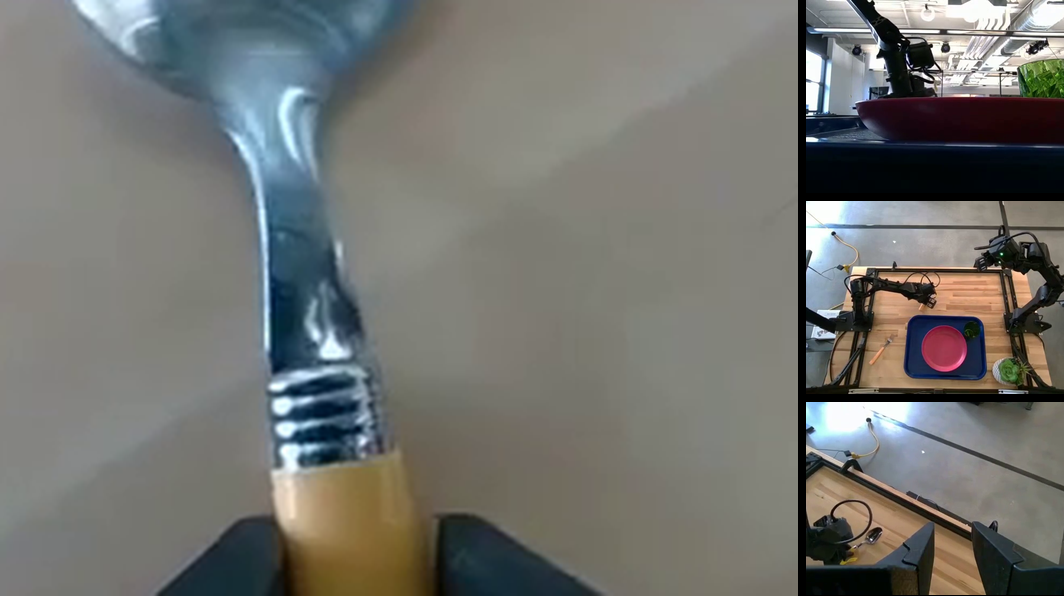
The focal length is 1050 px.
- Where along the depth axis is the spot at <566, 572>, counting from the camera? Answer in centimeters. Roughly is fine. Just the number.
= 9
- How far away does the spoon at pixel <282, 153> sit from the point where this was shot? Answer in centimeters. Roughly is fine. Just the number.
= 9
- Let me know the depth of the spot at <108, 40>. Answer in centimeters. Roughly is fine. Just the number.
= 9
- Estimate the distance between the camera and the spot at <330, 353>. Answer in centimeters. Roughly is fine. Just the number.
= 9
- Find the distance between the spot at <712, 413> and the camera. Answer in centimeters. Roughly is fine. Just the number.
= 10
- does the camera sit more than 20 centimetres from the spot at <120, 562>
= No.
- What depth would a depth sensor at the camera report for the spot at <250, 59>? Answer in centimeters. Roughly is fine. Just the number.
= 9
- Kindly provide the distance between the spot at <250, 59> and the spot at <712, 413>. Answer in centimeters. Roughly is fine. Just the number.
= 5
